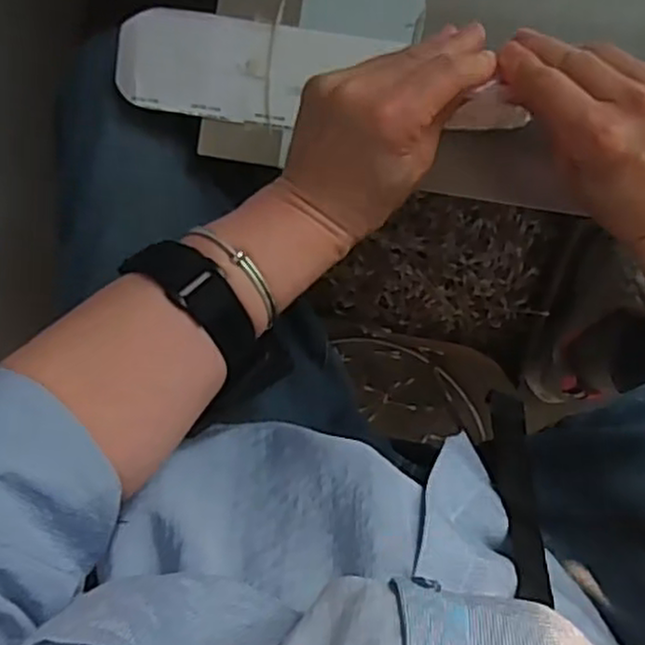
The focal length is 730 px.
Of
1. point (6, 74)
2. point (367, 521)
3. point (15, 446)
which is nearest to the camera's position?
point (15, 446)

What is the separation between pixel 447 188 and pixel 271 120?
0.131 m

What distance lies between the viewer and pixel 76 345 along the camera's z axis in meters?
0.317

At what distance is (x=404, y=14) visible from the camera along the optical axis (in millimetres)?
446

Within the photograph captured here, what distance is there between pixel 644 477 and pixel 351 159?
0.264 meters

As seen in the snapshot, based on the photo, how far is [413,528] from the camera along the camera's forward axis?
0.330m

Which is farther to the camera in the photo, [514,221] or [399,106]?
[514,221]

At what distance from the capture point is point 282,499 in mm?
370

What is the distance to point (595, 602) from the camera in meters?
0.385

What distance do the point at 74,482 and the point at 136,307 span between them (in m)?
0.079

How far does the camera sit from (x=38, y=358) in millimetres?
312

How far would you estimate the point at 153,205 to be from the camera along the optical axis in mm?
465

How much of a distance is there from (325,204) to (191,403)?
11.8 cm

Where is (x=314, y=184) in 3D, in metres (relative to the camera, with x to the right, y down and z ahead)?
(-0.004, -0.070, 0.370)

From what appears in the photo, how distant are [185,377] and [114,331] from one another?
0.037 metres

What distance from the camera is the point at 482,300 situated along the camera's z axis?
86.0 cm

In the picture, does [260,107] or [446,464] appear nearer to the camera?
[446,464]

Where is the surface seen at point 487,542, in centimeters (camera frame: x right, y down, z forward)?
(8.3, 11.0, 36.6)

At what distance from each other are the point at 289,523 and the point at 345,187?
0.546 feet

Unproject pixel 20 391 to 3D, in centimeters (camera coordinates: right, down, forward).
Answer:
(-11.8, 2.7, 29.4)

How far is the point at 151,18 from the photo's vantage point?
44.9 cm

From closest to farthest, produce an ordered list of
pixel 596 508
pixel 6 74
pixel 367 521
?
pixel 367 521, pixel 596 508, pixel 6 74

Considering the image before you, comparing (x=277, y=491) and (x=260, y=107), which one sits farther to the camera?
(x=260, y=107)
